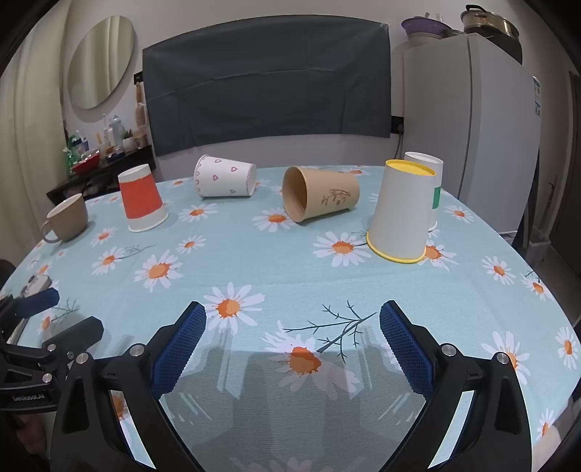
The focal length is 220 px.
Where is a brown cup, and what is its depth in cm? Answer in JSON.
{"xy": [311, 192], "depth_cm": 24.5}
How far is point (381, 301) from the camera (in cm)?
17.1
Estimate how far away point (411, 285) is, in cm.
18.2
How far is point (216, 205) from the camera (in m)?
0.344
